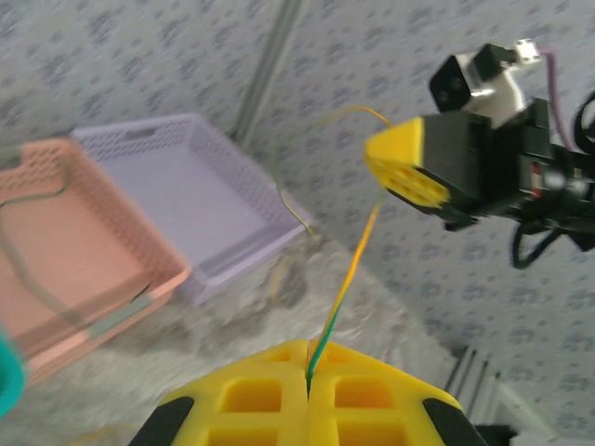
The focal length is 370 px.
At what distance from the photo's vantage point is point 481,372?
71.9cm

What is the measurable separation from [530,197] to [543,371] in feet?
2.136

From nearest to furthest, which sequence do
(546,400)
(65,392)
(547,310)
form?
(65,392)
(547,310)
(546,400)

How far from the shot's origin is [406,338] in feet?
2.275

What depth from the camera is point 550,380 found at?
0.685 metres

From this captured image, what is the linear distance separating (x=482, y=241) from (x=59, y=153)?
72.8 centimetres

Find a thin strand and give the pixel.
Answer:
(346,289)

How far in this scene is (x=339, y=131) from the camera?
2.583 feet

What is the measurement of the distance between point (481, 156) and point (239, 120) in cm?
75.5

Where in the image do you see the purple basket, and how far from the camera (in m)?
[232,218], 0.697 m

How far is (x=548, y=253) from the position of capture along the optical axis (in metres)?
0.620

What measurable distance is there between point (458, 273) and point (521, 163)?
56.5 cm

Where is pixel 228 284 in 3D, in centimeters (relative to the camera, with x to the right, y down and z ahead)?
(-11.9, 9.9, 58.8)

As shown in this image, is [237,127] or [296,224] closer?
[296,224]

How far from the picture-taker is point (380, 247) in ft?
2.679

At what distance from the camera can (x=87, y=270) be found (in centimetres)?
50.2

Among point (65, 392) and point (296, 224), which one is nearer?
point (65, 392)

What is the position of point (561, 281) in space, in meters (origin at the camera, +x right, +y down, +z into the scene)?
(0.447, 0.099, 0.621)

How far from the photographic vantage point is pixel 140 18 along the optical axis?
549 millimetres
